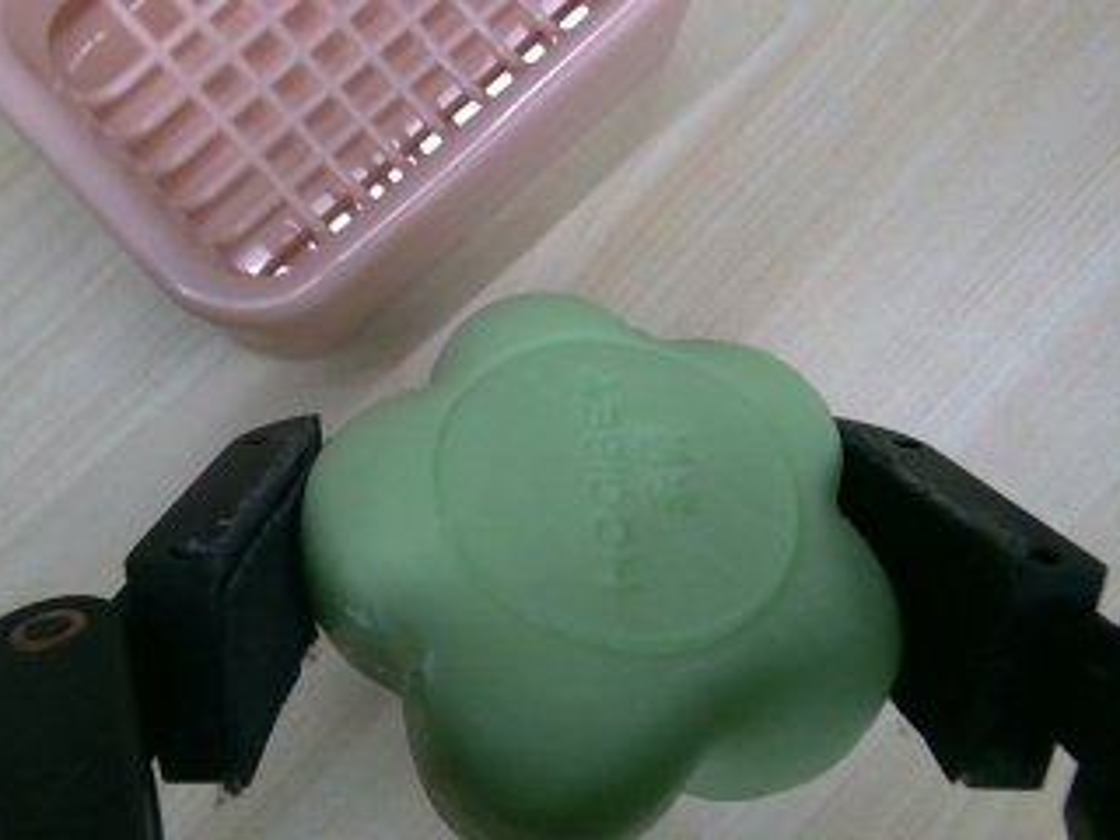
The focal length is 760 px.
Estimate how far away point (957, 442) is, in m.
0.165
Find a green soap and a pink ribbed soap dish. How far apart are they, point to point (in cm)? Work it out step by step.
Green soap: pixel (593, 568), depth ≈ 7.3 cm
Pink ribbed soap dish: pixel (288, 138), depth ≈ 14.9 cm
Difference in the image plane ≈ 8.6 cm
Depth difference = 14.9 - 7.3 = 7.6 cm
Straight-line distance = sqrt(difference in the image plane^2 + depth difference^2) = sqrt(8.6^2 + 7.6^2) = 11.5 cm
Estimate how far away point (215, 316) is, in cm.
12.9
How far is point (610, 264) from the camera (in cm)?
16.2
